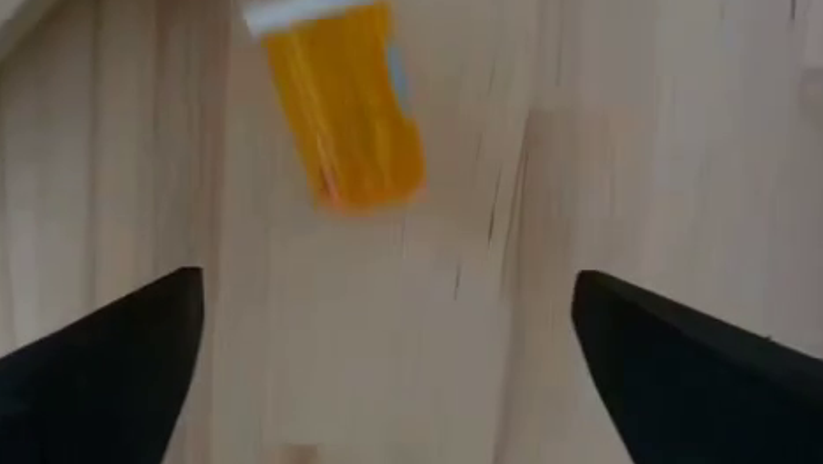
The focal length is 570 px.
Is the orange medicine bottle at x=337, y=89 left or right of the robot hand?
left

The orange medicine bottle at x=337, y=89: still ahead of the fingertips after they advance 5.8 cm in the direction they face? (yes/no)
yes

